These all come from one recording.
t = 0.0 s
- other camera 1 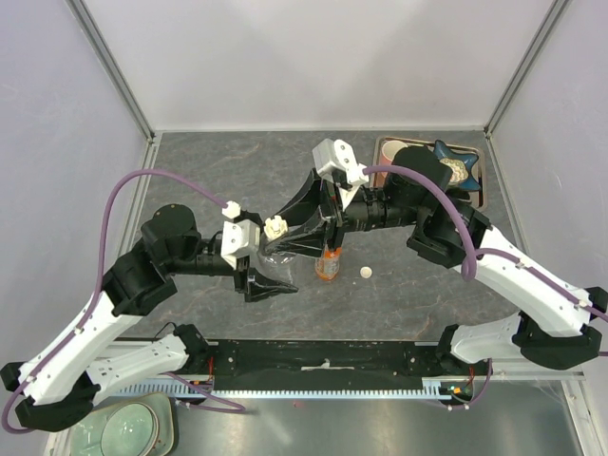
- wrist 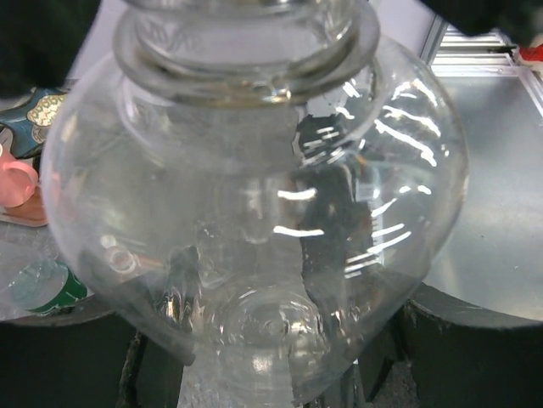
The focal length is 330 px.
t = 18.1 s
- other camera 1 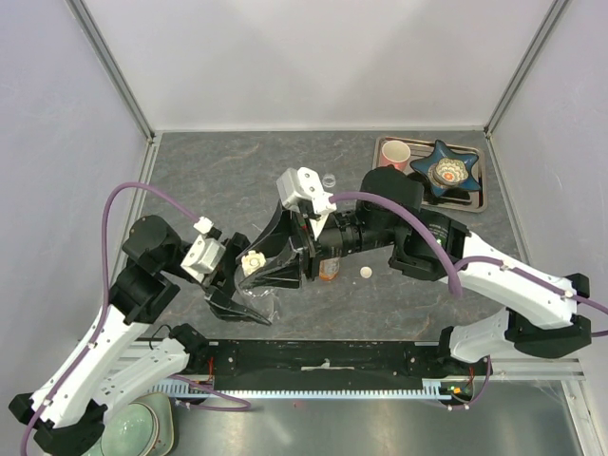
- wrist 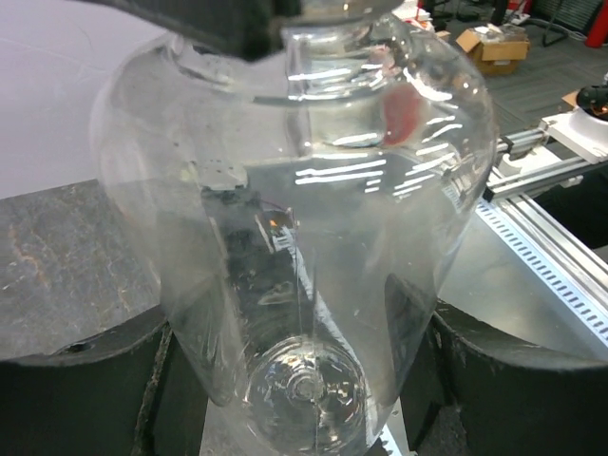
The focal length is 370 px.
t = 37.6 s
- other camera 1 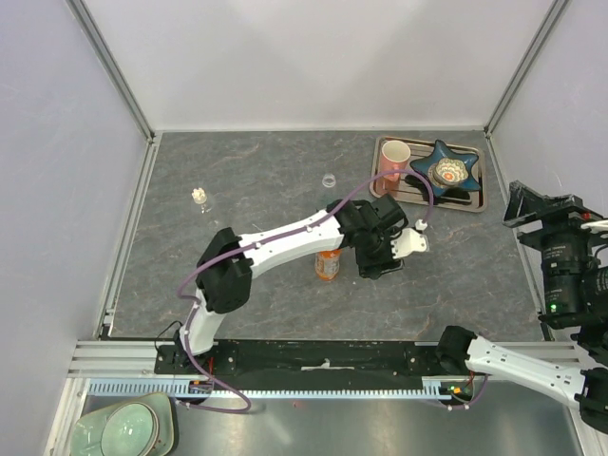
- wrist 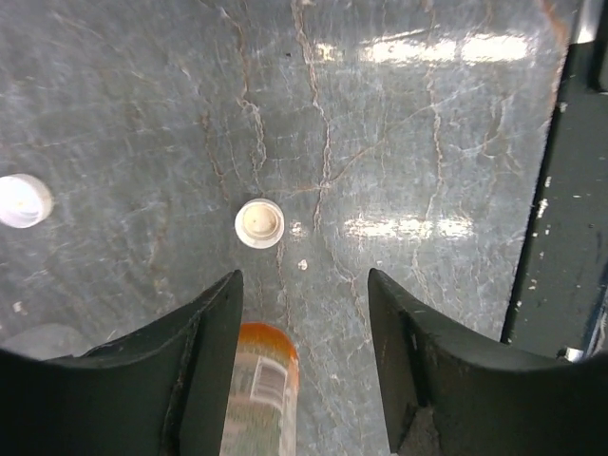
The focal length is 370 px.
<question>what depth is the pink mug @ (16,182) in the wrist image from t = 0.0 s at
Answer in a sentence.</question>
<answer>It's roughly 21.8 inches from the lens.</answer>
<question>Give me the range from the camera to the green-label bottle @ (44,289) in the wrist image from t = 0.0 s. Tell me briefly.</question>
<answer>Depth: 14.9 inches.</answer>
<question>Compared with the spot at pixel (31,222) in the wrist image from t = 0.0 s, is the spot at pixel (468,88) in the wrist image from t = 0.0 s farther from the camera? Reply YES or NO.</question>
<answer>YES</answer>
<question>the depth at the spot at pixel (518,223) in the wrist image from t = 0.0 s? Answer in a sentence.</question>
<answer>The camera is 21.8 inches from the spot at pixel (518,223) in the wrist image from t = 0.0 s.</answer>
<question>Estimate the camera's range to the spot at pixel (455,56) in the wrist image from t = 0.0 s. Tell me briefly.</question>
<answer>Roughly 31.5 inches.</answer>
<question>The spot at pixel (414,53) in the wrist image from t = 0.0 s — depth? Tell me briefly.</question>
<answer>Roughly 29.8 inches from the viewpoint.</answer>
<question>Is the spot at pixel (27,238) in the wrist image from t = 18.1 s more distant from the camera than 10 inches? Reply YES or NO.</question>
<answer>YES</answer>
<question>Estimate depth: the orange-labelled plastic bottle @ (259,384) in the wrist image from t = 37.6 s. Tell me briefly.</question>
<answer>Depth: 8.4 inches.</answer>
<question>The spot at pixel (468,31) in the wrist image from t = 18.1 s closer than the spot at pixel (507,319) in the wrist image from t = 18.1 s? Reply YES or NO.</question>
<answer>NO</answer>
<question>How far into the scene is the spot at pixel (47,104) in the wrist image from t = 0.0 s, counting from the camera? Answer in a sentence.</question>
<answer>The camera is 26.8 inches from the spot at pixel (47,104) in the wrist image from t = 0.0 s.</answer>
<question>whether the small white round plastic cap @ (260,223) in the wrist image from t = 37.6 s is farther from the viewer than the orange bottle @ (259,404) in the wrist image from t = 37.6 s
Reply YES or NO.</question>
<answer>YES</answer>
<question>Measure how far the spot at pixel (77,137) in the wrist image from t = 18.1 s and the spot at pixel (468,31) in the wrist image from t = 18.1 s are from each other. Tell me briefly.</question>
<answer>Around 109.4 inches.</answer>
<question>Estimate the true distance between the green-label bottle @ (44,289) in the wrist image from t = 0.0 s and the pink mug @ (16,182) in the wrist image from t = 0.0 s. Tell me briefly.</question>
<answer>Estimated: 11.0 inches.</answer>
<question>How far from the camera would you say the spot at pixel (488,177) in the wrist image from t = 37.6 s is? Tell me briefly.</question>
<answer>Looks like 9.3 inches.</answer>
